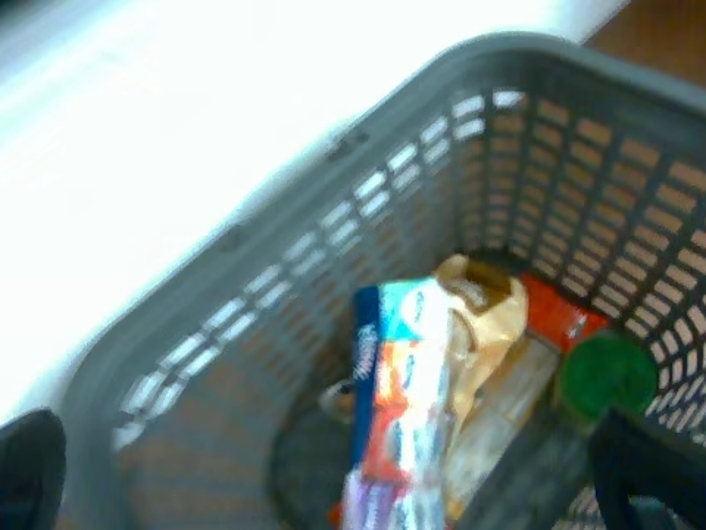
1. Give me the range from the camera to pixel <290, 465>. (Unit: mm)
Pixel <290, 465> appears at a camera distance of 486 mm.
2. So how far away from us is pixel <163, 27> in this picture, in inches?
The z-distance from the camera to pixel <163, 27> is 12.5 in.
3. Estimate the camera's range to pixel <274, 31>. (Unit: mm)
Pixel <274, 31> has a depth from the camera of 368 mm.
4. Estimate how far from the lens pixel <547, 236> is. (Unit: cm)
The distance between the lens and pixel <547, 236> is 46.3 cm.
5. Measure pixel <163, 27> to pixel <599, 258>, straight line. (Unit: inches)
A string stretched from pixel <163, 27> to pixel <599, 258> would measure 15.6 in.
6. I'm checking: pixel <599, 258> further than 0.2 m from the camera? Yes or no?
Yes.
